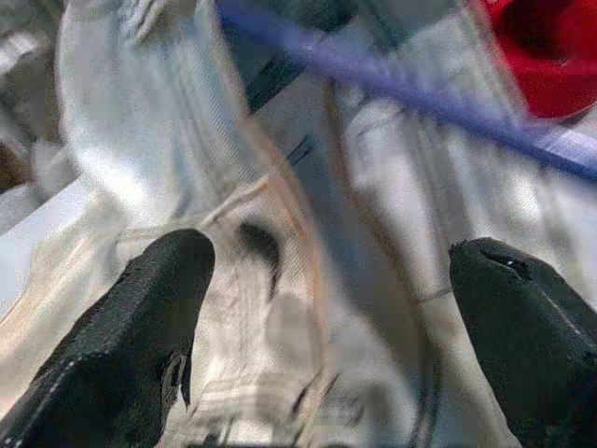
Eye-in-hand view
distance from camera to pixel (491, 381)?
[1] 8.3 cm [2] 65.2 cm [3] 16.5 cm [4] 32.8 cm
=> 1
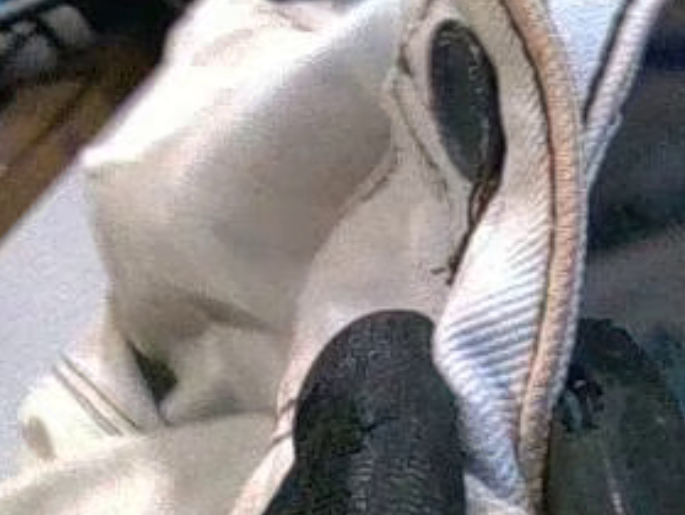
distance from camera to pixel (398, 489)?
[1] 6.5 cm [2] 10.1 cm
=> 1
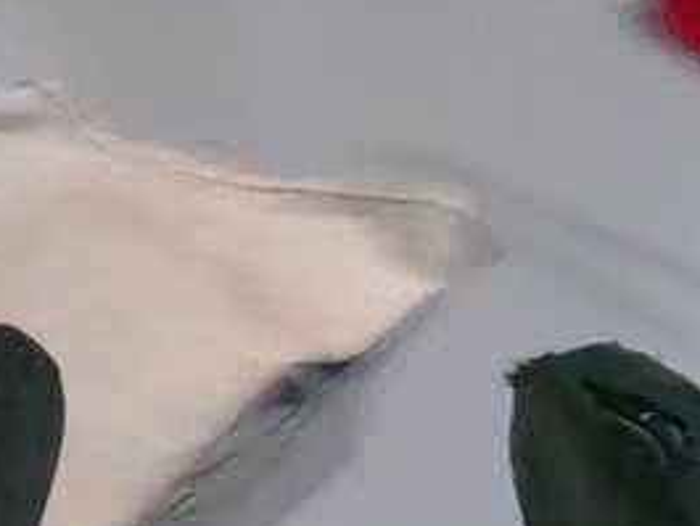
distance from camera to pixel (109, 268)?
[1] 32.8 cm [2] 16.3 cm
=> 1
